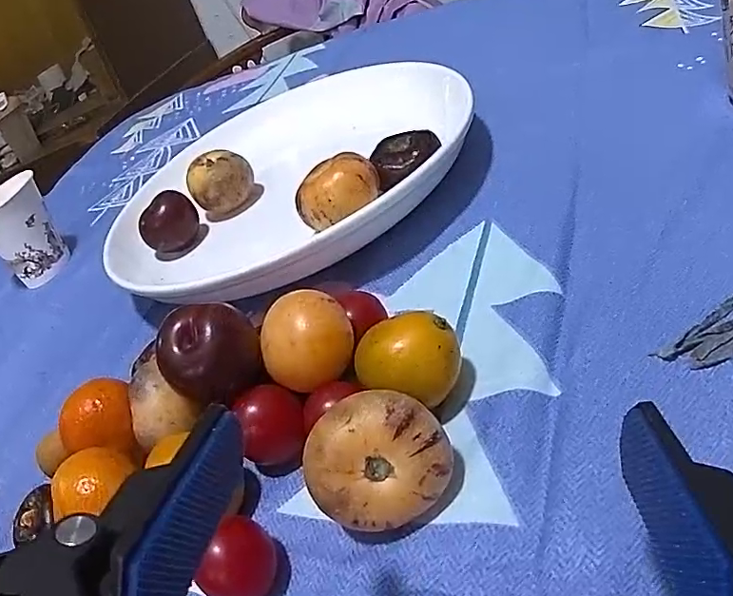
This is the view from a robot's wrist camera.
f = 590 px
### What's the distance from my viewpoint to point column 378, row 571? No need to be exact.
about 0.17 m

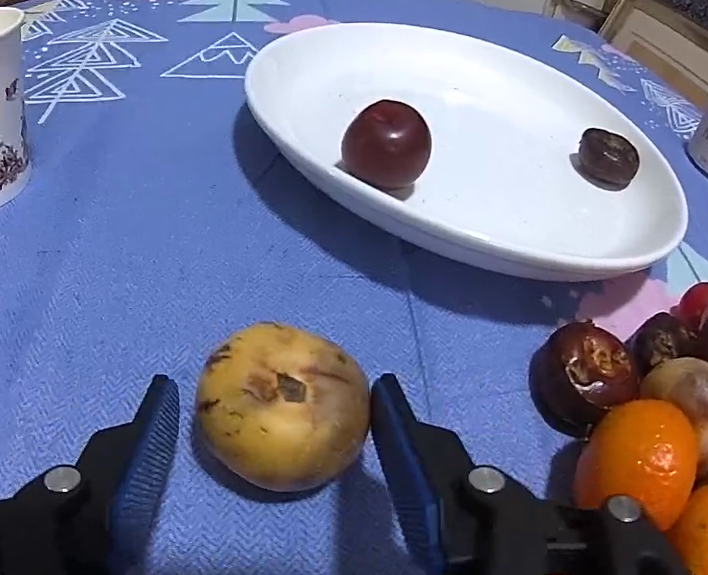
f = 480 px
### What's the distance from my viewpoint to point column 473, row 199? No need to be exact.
about 0.23 m

